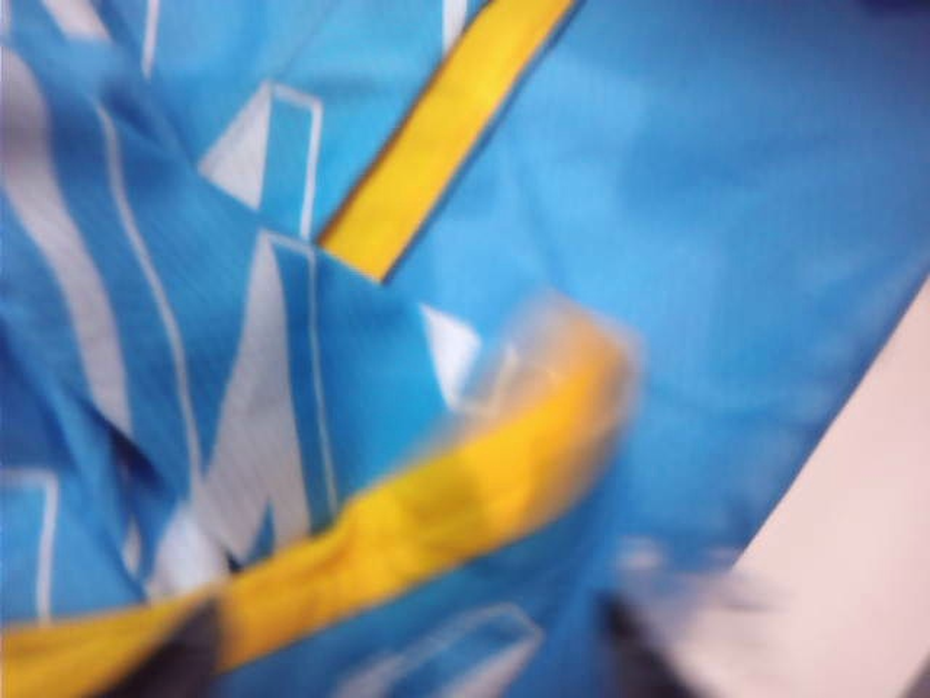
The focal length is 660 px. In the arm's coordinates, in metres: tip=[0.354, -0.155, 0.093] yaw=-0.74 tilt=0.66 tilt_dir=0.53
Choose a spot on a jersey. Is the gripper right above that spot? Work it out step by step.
Jersey: at (699, 218)
Spot straight below the gripper: (377, 540)
Error right in the picture ≈ 0.087 m
Error up in the picture ≈ 0.087 m
Picture right, in the arm's axes = (cos(yaw), sin(yaw)) = (cos(-0.74), sin(-0.74)) = (0.738, -0.674)
Picture up, in the arm's axes = (-sin(yaw), cos(yaw)) = (0.674, 0.738)
Move = error right × picture right + error up × picture up = 0.087 × (0.738, -0.674) + 0.087 × (0.674, 0.738) = (0.123, 0.006) m
New position = tip + move = (0.354, -0.155) + (0.123, 0.006) = (0.477, -0.149) m
Length of the move = √(0.123² + 0.006²) = 0.123 m
Lined up (within 0.02 m)? 0.123 ≥ 0.02, so no
